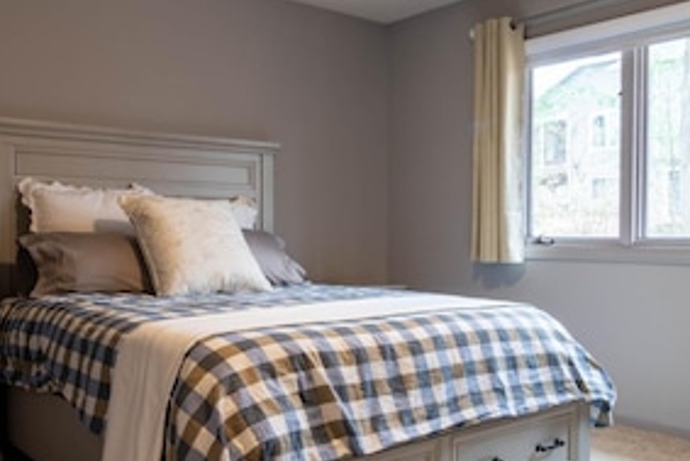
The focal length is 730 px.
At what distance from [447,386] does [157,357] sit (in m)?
0.85

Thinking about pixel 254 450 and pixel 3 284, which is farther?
pixel 3 284

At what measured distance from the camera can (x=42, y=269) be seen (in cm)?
295

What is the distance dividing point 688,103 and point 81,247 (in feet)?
9.37

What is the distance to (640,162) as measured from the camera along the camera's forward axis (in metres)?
3.68

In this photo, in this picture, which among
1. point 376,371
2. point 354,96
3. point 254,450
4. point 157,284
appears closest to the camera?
point 254,450

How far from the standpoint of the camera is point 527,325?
8.17 ft

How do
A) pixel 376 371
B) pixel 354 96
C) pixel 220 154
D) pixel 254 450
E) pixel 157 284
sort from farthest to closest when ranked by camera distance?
pixel 354 96 → pixel 220 154 → pixel 157 284 → pixel 376 371 → pixel 254 450

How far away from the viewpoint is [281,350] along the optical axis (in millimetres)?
1869

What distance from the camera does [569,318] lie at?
12.7 feet

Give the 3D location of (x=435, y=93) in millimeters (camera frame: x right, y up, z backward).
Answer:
(563, 861, -4594)

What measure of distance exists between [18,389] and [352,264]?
2338 mm

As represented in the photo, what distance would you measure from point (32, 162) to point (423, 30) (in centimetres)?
257

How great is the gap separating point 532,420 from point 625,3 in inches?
87.7

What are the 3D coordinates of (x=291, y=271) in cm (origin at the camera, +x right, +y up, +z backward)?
(-26, -20, -349)

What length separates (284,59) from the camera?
4369mm

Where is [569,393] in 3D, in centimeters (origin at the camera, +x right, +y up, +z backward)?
(76, -55, -249)

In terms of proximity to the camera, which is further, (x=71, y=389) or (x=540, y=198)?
(x=540, y=198)

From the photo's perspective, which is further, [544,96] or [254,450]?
[544,96]

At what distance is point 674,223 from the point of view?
3572 millimetres

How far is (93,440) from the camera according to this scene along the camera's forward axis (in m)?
2.29

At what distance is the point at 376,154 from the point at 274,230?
0.98 meters

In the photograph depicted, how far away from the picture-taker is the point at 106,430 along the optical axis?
203 cm
